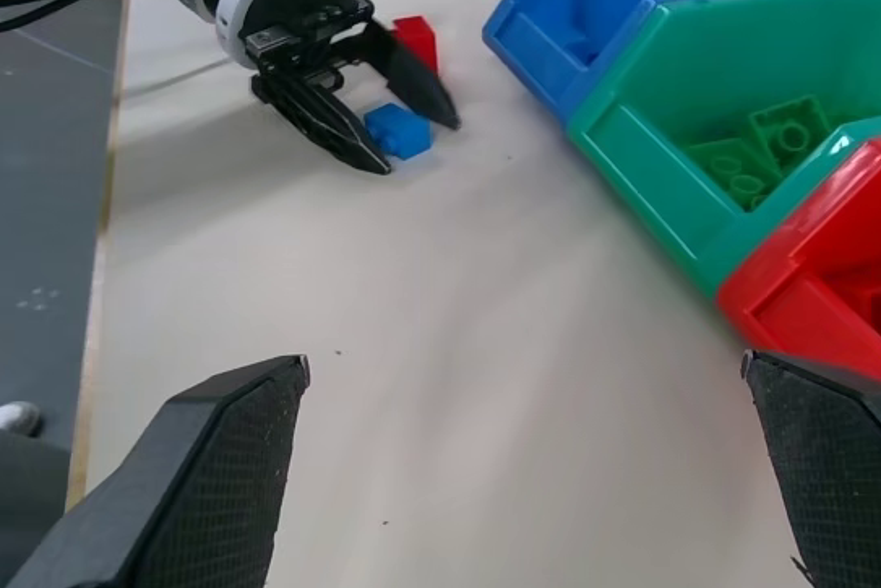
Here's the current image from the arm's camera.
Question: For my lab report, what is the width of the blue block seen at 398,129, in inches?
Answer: 1.0

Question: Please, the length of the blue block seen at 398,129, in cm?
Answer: 3.6

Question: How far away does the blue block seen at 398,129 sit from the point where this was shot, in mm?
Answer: 326

